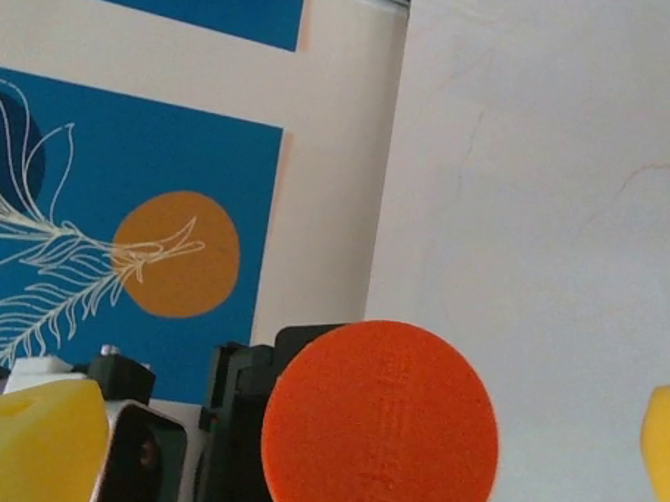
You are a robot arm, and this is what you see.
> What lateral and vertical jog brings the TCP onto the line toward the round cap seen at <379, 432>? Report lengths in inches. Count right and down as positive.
[0.1, 1.2]
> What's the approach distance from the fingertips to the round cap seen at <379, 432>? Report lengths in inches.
0.9
